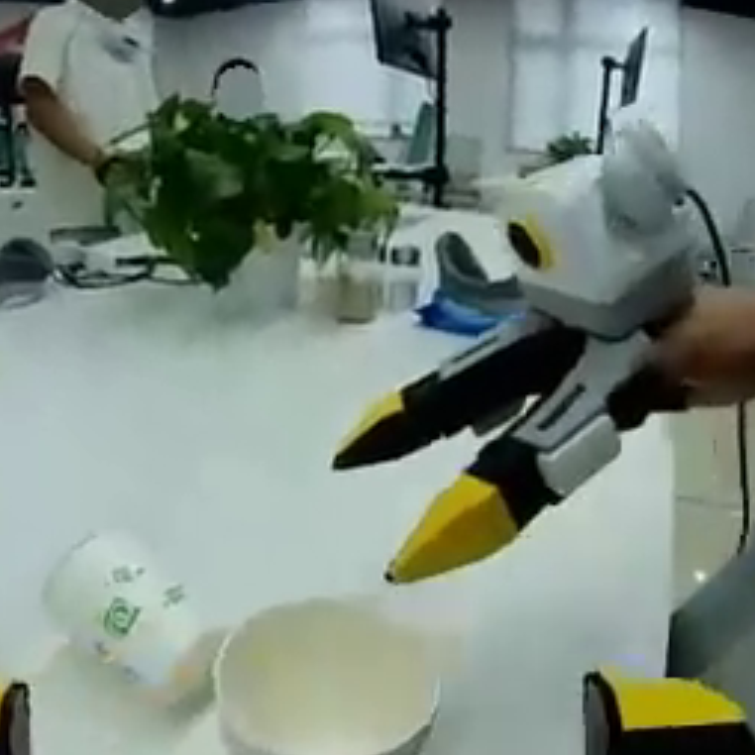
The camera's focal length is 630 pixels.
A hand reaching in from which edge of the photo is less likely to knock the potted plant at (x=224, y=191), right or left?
right
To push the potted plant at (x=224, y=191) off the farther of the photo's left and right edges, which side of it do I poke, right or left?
left
